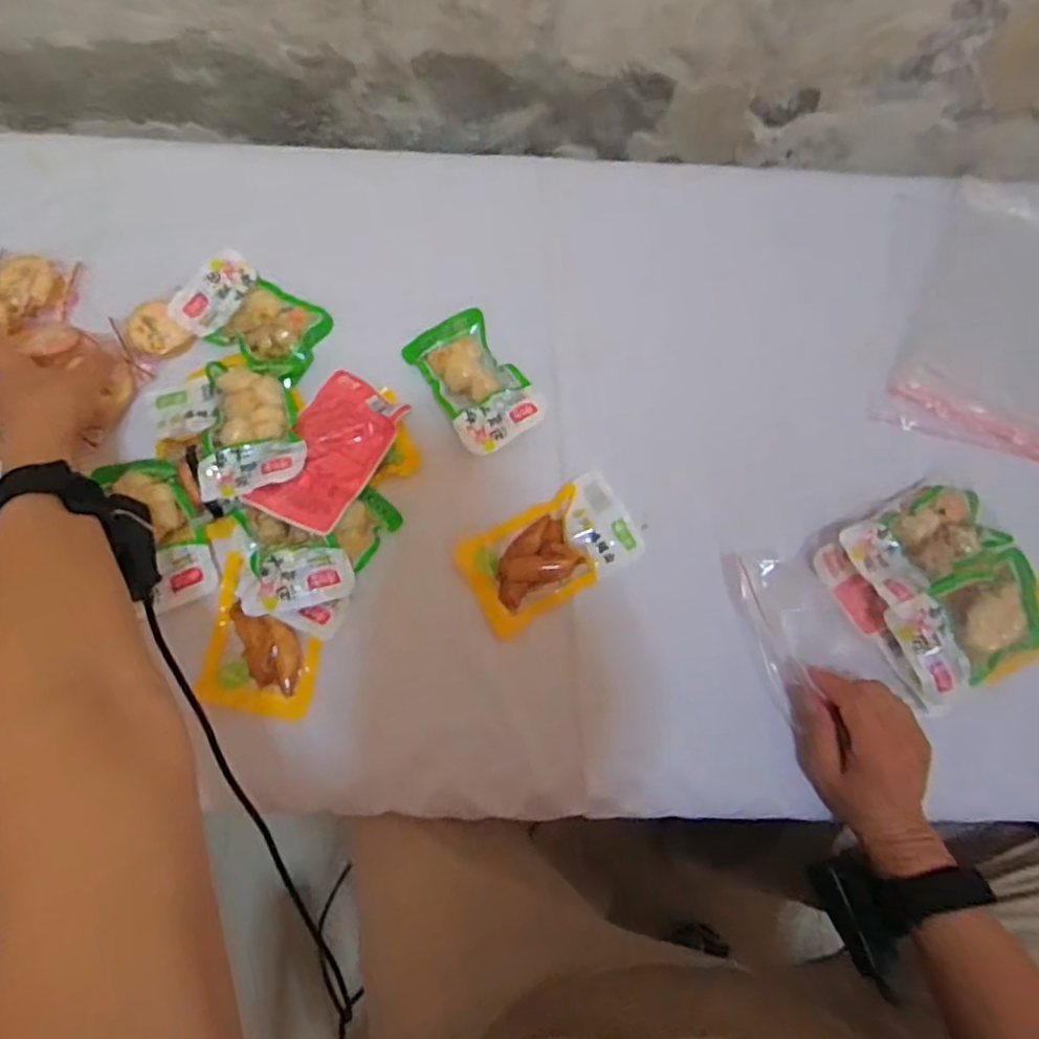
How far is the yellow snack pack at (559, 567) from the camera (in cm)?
53.1
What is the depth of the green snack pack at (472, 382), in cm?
56.2
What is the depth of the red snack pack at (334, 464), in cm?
52.2
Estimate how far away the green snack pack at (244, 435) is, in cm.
52.5
